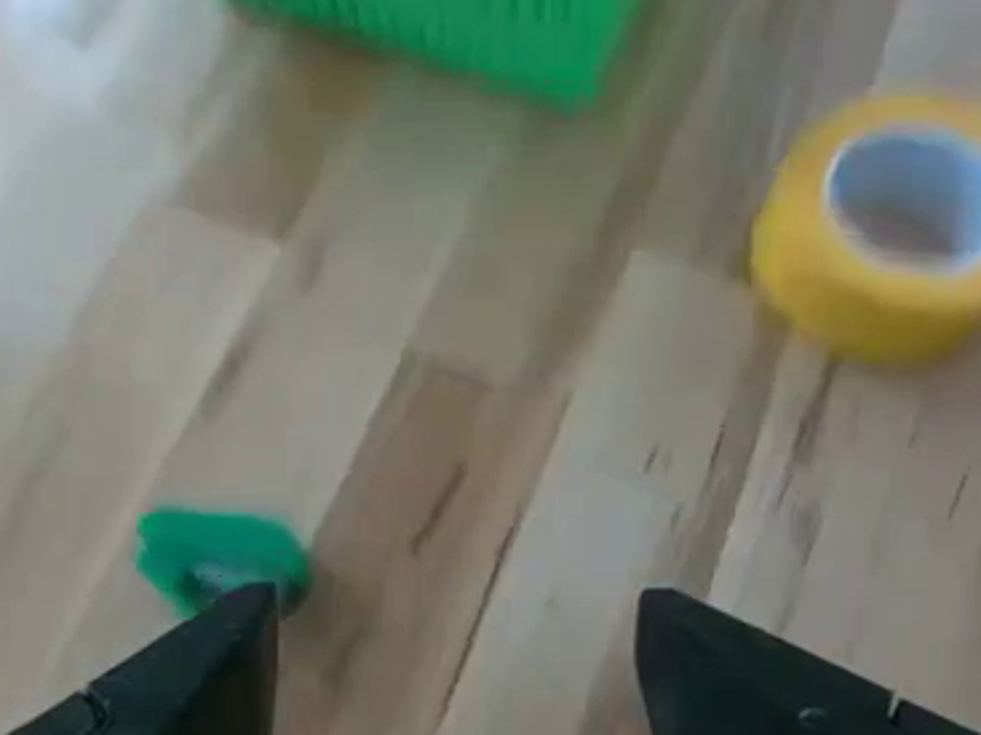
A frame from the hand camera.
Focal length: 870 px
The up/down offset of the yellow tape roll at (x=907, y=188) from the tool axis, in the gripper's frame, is 0.053 metres up.
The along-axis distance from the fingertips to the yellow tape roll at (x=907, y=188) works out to 0.137 metres.
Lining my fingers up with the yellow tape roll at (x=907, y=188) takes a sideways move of 0.125 metres right.
